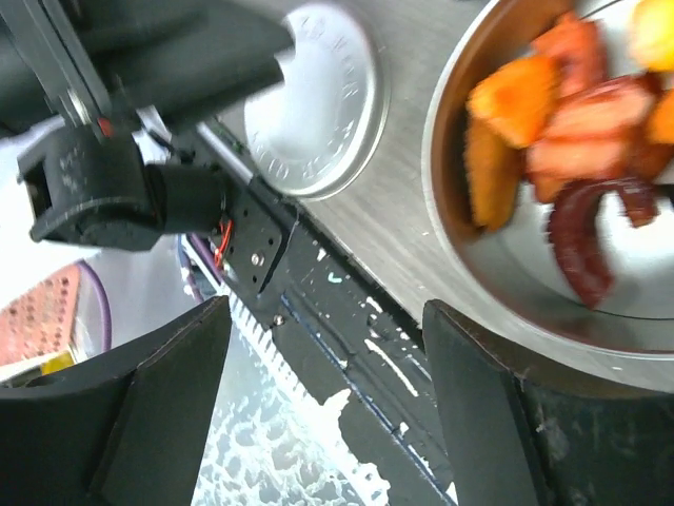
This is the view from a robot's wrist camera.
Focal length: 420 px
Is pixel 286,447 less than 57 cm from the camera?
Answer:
yes
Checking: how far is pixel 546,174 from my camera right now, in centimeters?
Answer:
The depth is 16.7 cm.
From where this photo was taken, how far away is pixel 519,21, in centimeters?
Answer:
It's about 16.6 cm away.
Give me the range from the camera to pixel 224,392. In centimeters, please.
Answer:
It's 41.2 cm away.
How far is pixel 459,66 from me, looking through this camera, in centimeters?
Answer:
Roughly 16.7 cm from the viewpoint.
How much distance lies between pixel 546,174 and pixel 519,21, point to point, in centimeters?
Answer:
That's roughly 6.3 cm.
